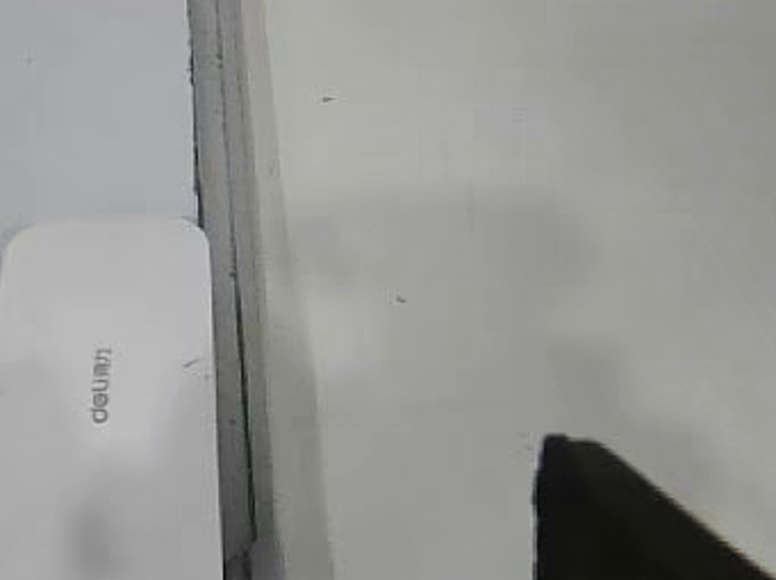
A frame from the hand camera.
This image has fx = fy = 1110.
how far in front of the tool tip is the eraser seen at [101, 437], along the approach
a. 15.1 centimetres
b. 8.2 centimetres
a
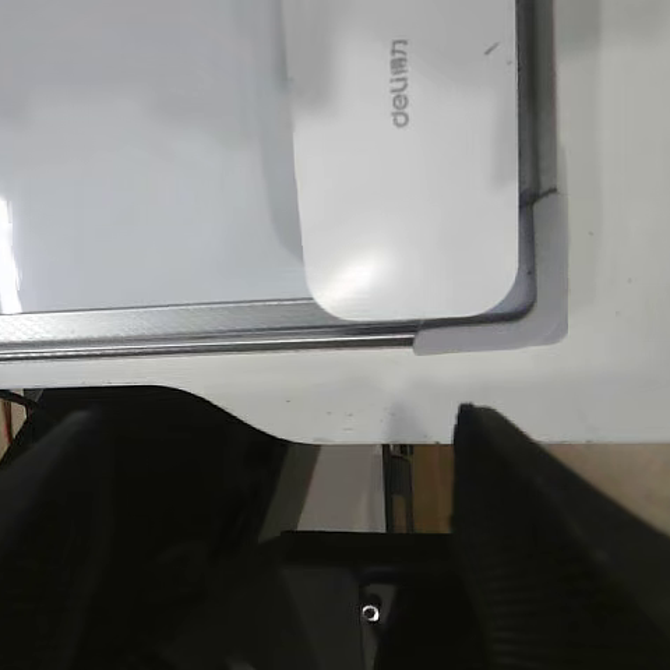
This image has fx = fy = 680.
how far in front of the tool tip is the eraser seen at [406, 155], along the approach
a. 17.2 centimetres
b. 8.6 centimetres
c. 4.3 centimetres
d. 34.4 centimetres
b
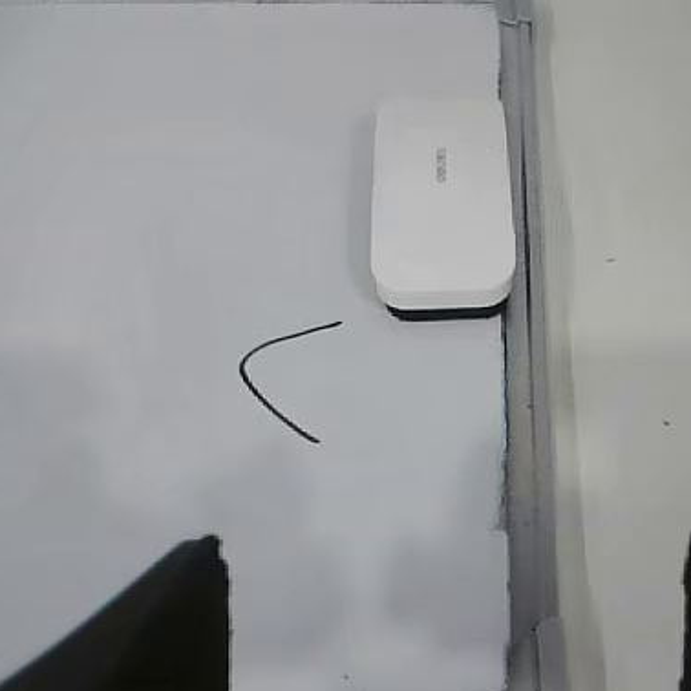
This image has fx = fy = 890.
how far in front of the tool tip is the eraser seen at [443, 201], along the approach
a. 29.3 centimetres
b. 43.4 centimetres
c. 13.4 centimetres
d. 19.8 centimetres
a
